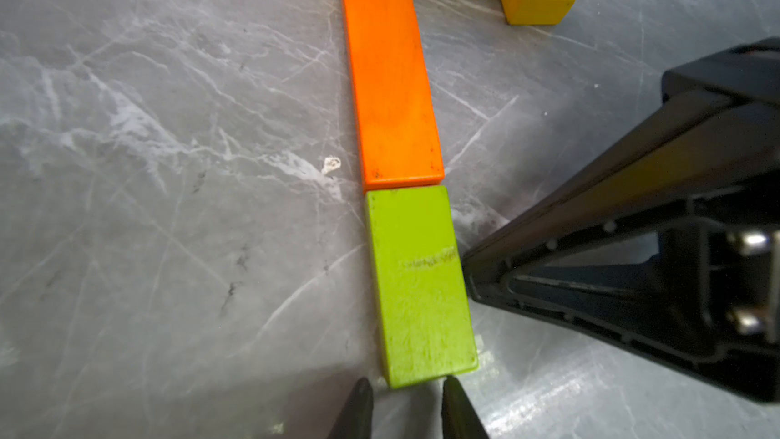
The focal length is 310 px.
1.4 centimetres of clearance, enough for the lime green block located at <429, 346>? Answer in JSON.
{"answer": false}
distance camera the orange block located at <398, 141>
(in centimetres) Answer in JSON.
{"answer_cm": 10.9}
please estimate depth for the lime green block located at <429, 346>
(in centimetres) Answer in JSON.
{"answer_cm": 9.5}
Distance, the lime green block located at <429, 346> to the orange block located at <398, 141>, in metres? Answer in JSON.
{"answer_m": 0.065}
